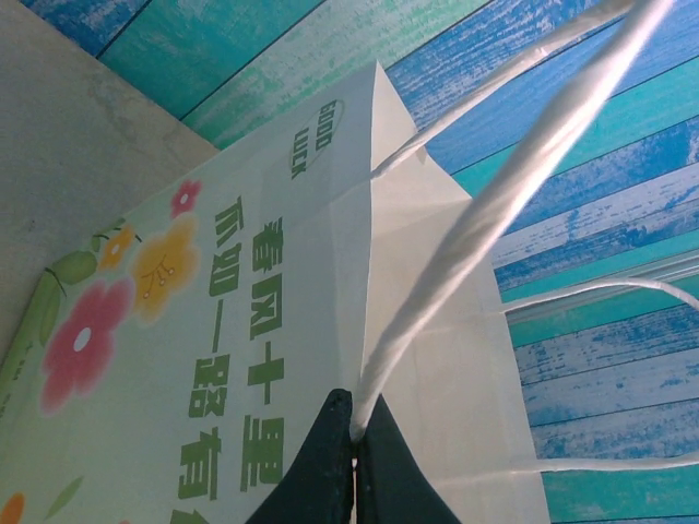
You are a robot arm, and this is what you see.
the bag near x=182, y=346 lateral side vs the fingertips: left
the bag z-depth (inches): 6
